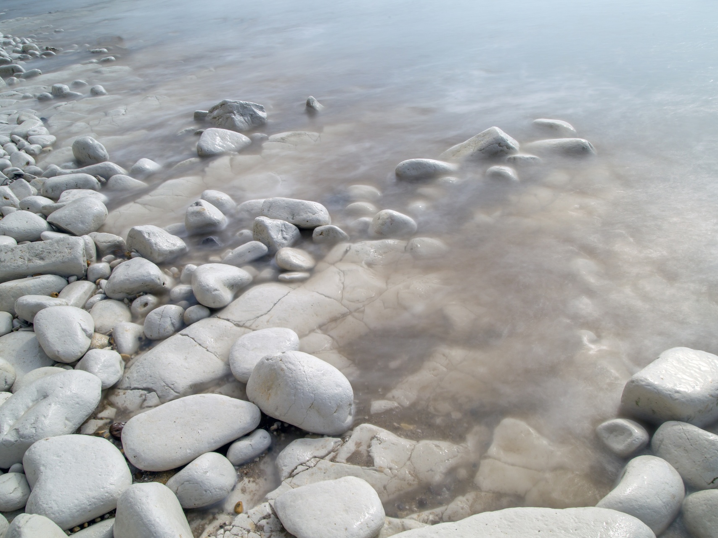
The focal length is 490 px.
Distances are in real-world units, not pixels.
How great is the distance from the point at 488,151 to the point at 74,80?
8353 millimetres

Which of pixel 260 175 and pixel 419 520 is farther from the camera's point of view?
pixel 260 175

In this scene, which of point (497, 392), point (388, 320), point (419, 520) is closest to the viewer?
point (419, 520)

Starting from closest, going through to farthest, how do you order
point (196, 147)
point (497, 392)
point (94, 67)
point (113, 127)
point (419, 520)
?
point (419, 520)
point (497, 392)
point (196, 147)
point (113, 127)
point (94, 67)

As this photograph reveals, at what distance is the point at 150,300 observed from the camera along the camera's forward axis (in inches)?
131

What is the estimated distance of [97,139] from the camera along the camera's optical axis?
632 centimetres

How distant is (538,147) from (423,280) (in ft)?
8.29

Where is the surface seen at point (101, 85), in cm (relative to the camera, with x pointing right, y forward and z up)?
(-473, 878, 337)

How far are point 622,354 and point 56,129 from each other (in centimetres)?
746

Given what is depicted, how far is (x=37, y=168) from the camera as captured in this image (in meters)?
5.29

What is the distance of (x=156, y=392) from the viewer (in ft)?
8.56

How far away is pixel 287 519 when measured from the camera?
1.90 m

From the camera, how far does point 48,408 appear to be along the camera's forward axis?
2.29m

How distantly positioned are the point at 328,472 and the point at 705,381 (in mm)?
1761

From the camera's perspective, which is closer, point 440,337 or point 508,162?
point 440,337

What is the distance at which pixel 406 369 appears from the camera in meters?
2.73

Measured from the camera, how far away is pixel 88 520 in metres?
1.97

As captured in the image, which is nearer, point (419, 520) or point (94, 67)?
point (419, 520)

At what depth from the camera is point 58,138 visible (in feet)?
21.0

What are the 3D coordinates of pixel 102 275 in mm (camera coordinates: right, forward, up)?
(-1892, 3518, -45)

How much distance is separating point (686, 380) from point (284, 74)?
8116 mm

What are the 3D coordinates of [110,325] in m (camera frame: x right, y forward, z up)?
(-1.62, 3.13, -0.37)

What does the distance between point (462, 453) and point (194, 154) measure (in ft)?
15.7
